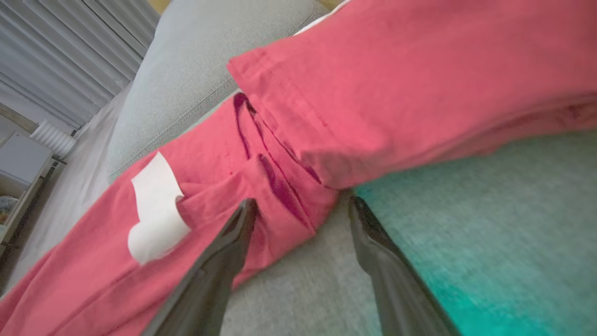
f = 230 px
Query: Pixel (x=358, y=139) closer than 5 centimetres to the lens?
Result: No
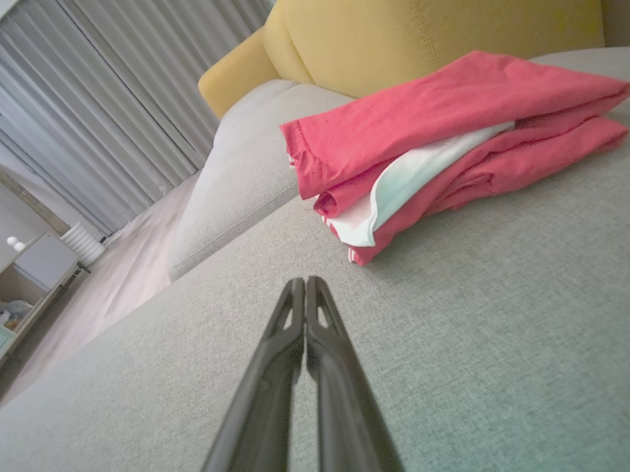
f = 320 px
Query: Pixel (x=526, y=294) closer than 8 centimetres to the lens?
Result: No
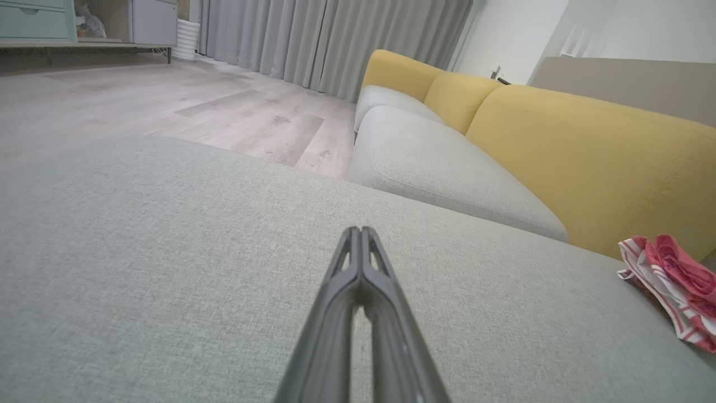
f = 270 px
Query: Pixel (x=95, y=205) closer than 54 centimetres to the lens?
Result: Yes
